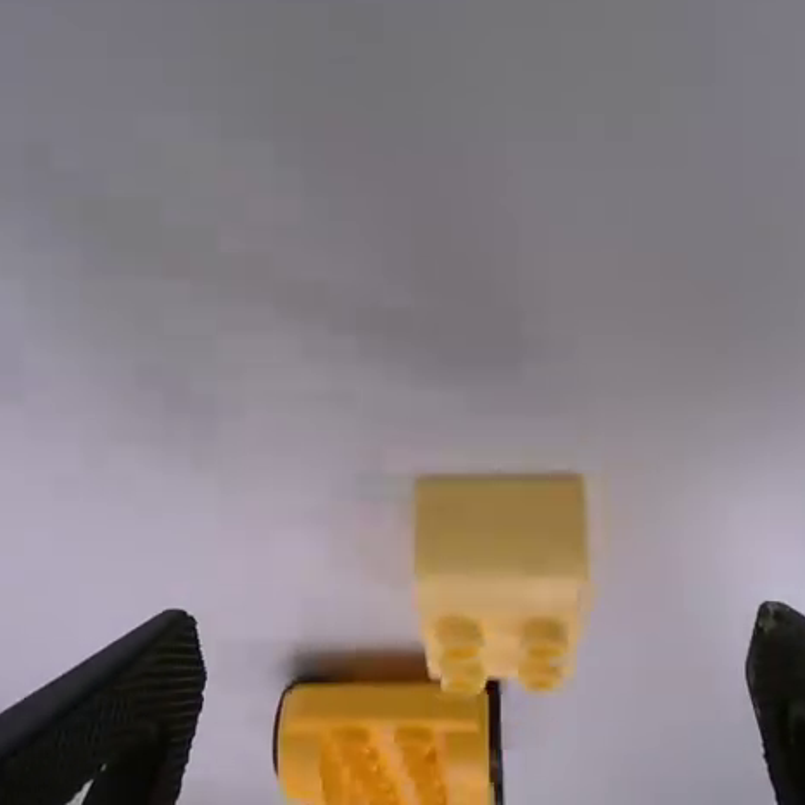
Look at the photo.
- the block at (503, 550) span across: 3.1 centimeters.
- the block at (503, 550) z distance from camera: 12.0 centimeters.
